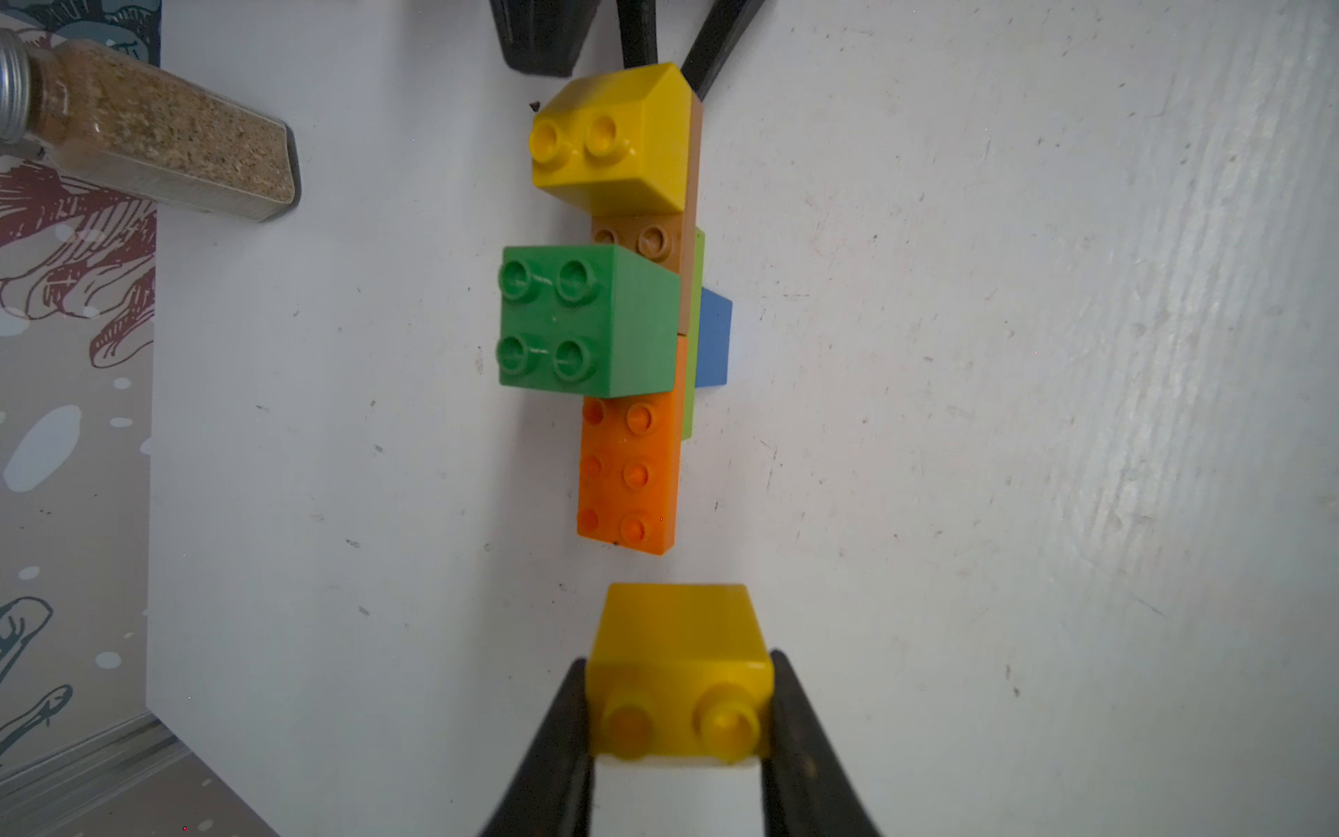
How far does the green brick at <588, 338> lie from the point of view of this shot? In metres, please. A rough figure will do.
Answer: Looks like 0.10 m.
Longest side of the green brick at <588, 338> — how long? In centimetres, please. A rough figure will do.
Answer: close to 4 cm
